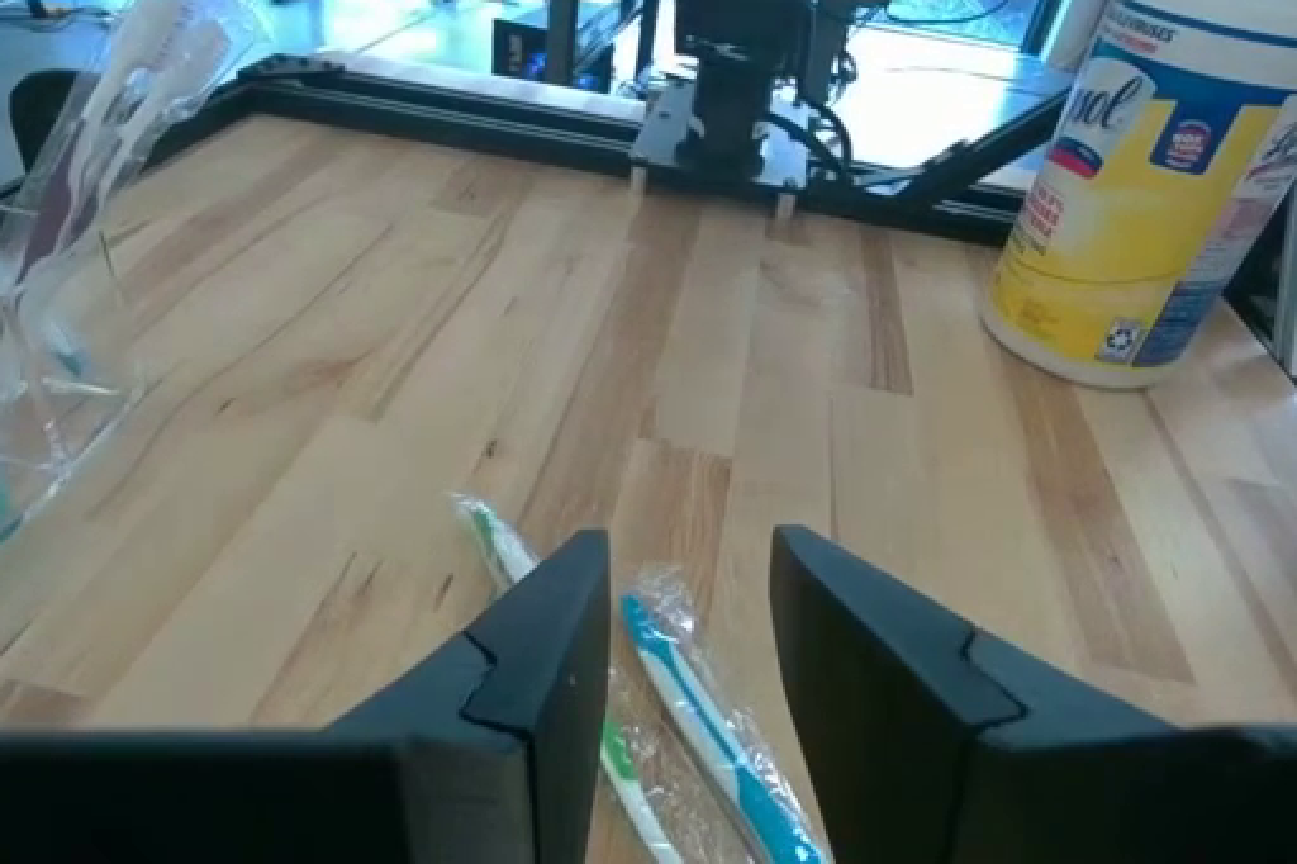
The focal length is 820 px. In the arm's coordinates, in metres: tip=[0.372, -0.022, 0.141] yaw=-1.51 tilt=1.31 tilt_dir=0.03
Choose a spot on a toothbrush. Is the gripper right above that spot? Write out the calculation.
Toothbrush: at (773, 824)
Where the gripper would land: below the picture
Offset right in the picture ≈ 0.050 m
Offset up in the picture ≈ 0.045 m
Picture right, in the arm's axes = (cos(yaw), sin(yaw)) = (cos(-1.51), sin(-1.51)) = (0.061, -0.998)
Picture up, in the arm's axes = (-sin(yaw), cos(yaw)) = (0.998, 0.061)
Move = offset right · picture right + offset up · picture up = 0.050 · (0.061, -0.998) + 0.045 · (0.998, 0.061) = (0.048, -0.047) m
New position = tip + move = (0.372, -0.022) + (0.048, -0.047) = (0.420, -0.069) m
Length of the move = √(0.048² + (-0.047)²) = 0.067 m
Lined up (within 0.02 m)? 0.067 ≥ 0.02, so no
